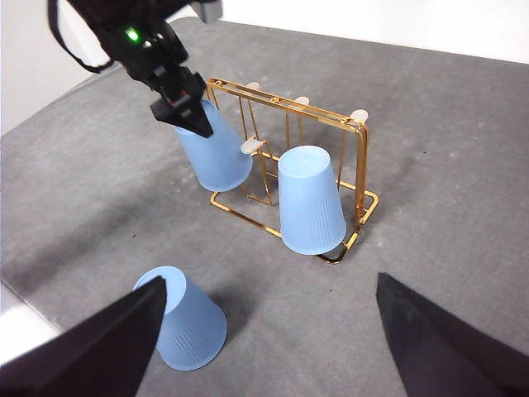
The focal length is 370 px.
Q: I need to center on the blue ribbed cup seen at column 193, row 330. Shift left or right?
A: left
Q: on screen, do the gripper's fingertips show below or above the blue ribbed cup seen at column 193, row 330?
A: above
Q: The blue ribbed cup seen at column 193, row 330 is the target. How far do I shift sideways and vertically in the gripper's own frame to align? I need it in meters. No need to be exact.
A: 0.08m left; 0.19m down
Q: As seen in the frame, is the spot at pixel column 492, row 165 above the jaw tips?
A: yes
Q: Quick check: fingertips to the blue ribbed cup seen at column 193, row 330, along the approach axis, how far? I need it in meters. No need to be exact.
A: 0.20m
